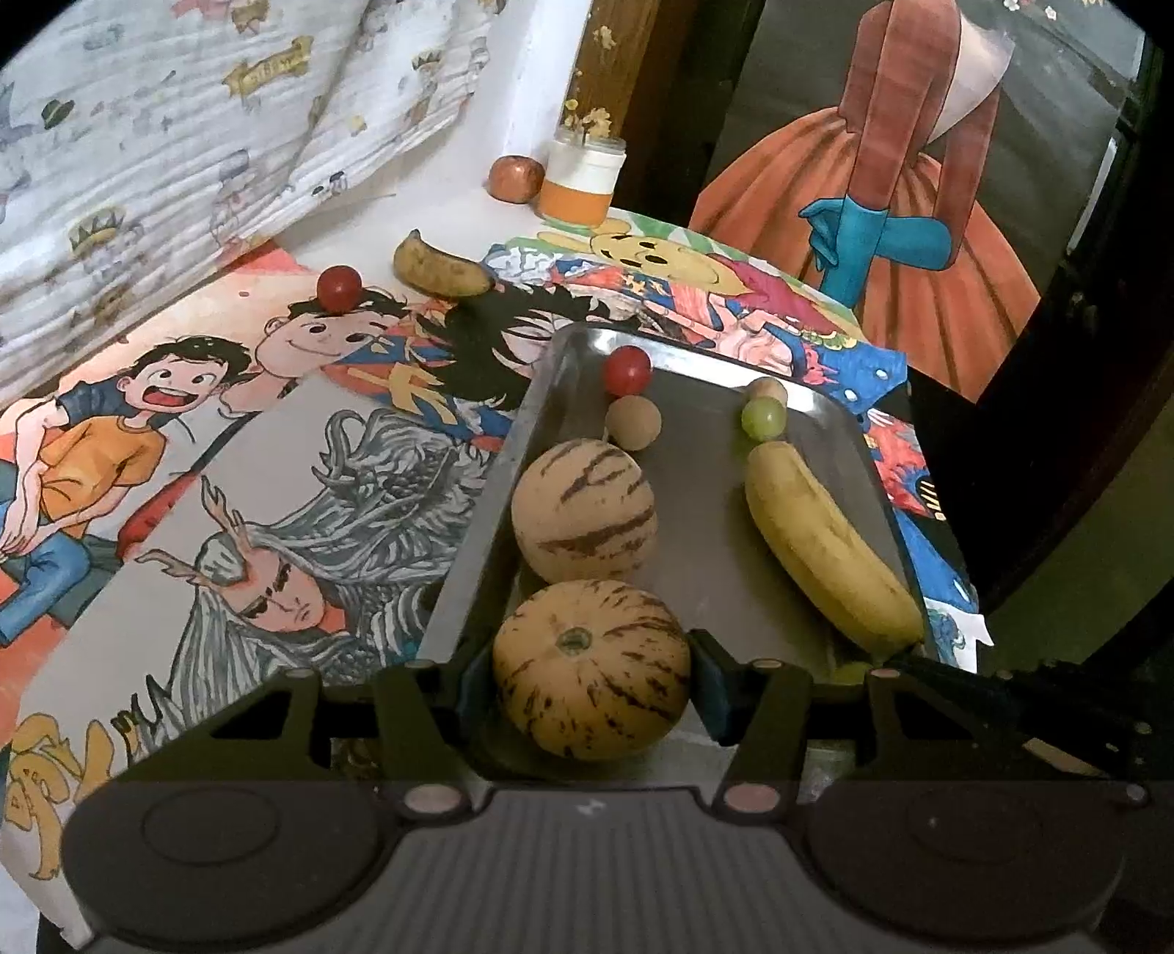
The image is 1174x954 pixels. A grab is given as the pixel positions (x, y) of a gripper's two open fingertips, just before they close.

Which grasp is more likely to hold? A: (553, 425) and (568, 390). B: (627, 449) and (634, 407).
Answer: B

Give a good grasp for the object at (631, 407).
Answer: [[598, 396], [667, 462]]

